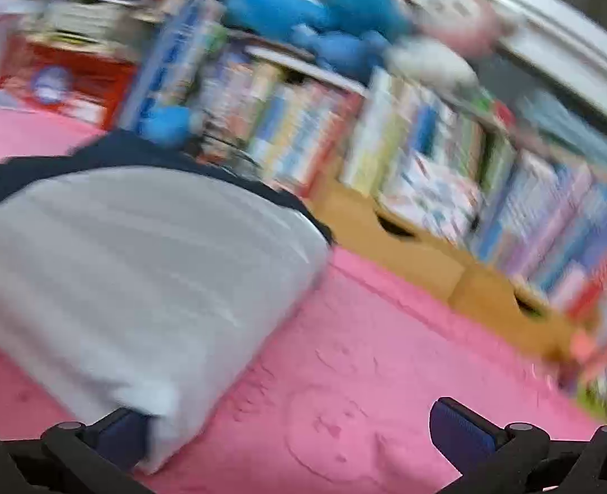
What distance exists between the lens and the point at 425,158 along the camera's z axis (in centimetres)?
58.5

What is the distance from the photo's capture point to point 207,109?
654mm

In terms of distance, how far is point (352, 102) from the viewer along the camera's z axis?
1.997 feet

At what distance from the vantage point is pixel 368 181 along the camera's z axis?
2.187 ft

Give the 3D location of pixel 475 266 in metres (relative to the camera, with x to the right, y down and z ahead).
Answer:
(0.247, 0.023, 0.576)

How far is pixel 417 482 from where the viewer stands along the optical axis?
0.18m

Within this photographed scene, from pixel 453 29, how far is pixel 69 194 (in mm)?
642

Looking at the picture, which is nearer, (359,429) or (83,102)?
(359,429)

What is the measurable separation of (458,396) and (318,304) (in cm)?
13.8

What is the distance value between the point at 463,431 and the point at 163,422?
0.09 meters

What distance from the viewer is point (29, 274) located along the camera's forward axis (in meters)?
0.16

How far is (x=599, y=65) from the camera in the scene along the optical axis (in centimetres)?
62.8

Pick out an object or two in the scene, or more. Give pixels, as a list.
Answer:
- grey panel (130, 273)

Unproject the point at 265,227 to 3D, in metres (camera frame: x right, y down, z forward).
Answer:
(-0.027, -0.014, 0.306)

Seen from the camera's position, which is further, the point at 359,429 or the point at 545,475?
the point at 359,429

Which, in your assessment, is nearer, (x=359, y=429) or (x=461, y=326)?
(x=359, y=429)

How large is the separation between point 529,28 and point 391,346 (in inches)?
28.00

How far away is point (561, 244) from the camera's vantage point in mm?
580
